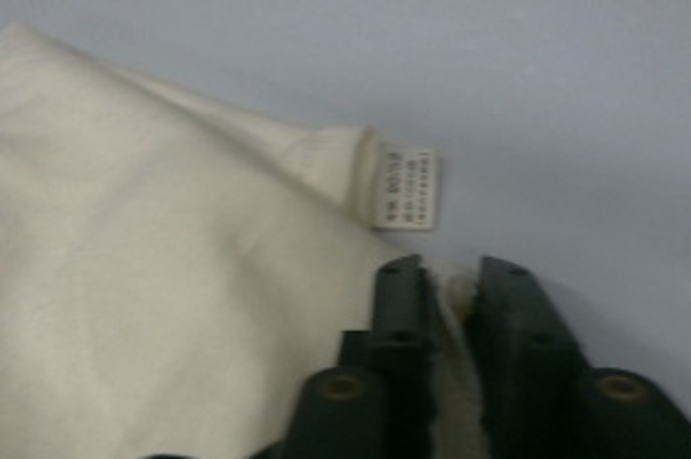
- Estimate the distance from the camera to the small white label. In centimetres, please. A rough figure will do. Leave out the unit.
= 12
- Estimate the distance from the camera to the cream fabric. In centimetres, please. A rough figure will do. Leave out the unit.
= 10
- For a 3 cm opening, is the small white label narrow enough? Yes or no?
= Yes
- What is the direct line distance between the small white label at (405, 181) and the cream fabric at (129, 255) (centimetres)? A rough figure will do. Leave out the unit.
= 6
